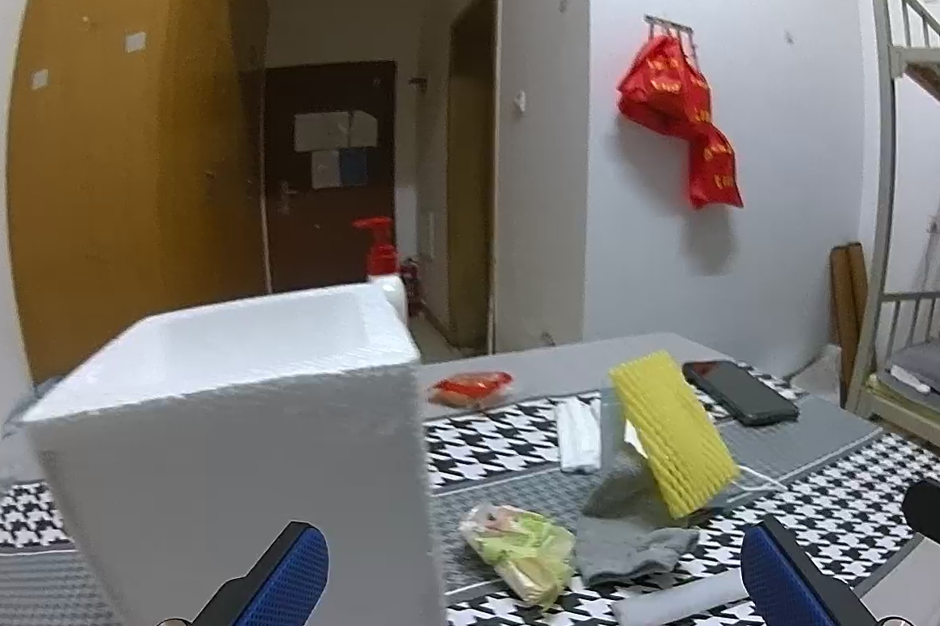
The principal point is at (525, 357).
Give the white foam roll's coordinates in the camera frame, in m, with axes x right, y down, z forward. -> 0.083, 0.128, 0.252
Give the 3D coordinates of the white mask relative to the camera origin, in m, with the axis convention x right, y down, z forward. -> 0.042, 0.051, 0.448
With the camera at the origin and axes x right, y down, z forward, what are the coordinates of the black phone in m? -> 0.238, 0.016, 0.528
